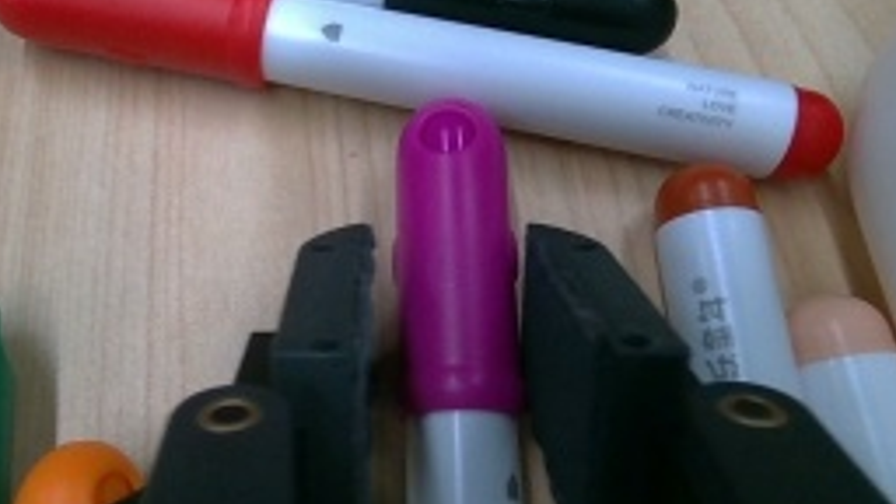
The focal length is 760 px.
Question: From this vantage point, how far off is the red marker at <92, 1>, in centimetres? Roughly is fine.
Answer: 12 centimetres

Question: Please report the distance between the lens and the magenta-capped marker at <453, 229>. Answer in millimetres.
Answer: 86 millimetres

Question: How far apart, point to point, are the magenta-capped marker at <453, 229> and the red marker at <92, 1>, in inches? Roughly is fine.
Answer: 3 inches

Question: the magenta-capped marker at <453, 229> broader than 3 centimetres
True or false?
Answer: false

